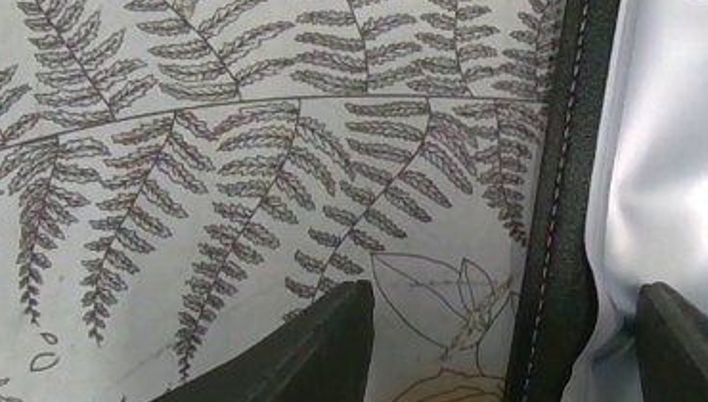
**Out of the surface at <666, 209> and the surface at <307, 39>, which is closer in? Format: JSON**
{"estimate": "surface at <666, 209>"}

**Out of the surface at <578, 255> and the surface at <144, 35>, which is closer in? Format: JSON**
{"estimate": "surface at <578, 255>"}

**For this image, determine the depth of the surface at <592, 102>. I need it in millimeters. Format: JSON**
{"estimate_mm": 148}

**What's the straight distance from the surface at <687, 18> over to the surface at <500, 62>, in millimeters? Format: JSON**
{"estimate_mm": 37}

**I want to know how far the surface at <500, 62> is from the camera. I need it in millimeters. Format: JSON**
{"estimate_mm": 161}

